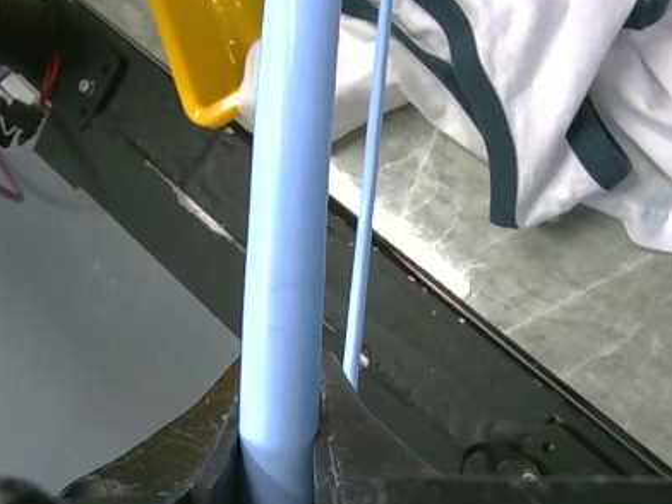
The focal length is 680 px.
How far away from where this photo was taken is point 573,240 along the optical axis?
15.45 inches

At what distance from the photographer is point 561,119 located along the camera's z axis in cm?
33.4

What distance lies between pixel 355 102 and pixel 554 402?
0.697 feet

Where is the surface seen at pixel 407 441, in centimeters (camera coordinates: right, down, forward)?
(4.5, 12.2, 42.9)

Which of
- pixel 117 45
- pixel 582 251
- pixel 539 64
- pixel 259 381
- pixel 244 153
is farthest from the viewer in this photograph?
pixel 117 45

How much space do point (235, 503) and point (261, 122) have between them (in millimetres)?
55

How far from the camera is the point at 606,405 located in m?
0.384

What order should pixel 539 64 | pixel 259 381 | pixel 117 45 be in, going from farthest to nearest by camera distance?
1. pixel 117 45
2. pixel 539 64
3. pixel 259 381

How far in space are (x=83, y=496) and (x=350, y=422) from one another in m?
0.041

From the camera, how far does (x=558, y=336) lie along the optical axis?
15.58 inches

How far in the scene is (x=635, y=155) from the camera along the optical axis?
36.0 cm

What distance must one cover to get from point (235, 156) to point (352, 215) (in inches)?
3.99

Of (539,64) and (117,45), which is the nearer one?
(539,64)

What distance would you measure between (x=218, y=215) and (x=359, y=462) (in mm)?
426

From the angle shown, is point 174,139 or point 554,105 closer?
point 554,105

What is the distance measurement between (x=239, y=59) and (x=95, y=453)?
1.121 feet

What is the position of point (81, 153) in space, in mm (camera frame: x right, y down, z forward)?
(-213, -82, 556)

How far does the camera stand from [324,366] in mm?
129

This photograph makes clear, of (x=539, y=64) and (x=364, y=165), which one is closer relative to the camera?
(x=539, y=64)

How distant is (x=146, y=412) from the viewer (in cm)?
52.6

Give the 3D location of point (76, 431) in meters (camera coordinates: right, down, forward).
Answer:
(-0.223, 0.153, 0.560)

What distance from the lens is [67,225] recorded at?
0.564m

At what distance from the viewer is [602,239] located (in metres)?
0.385
